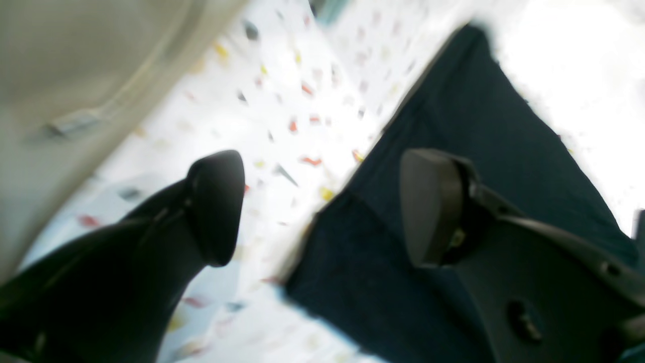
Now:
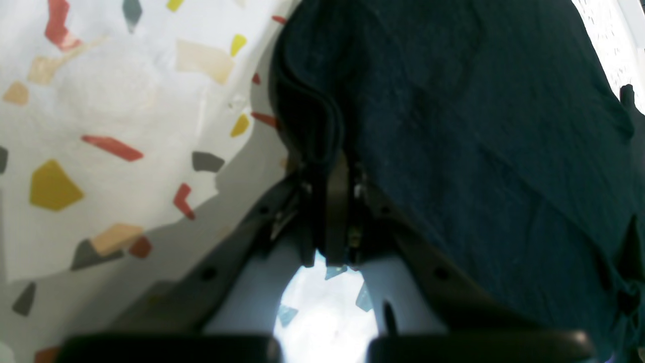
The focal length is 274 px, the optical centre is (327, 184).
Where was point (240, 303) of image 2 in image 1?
on the gripper
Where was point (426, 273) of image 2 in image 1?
on the gripper
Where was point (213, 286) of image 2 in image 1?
on the gripper
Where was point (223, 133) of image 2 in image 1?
[235, 290]
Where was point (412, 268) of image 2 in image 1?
on the gripper
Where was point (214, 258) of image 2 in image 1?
on the gripper
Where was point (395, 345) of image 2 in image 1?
on the gripper
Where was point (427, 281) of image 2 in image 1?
on the gripper
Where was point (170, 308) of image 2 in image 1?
on the gripper
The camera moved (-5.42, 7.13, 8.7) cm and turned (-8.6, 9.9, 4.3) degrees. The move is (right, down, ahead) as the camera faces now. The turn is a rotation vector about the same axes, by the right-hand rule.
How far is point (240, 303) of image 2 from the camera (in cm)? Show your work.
Same point in image 1: it moves with the camera, so can't triangulate
Depth by eye ≈ 6.4 cm
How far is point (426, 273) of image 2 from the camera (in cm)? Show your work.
Same point in image 1: it moves with the camera, so can't triangulate
Depth by eye ≈ 6.5 cm
